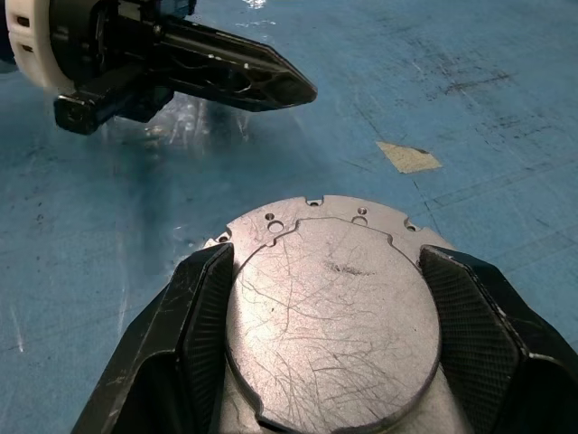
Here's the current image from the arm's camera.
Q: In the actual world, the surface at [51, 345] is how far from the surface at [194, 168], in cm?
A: about 9.6 cm
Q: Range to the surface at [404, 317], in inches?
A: about 3.3 in
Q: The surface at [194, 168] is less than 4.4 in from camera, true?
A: no
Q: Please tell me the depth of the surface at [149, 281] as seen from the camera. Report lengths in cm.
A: about 14.4 cm
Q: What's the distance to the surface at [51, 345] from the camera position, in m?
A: about 0.127 m
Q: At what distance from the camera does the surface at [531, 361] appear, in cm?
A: about 5.9 cm
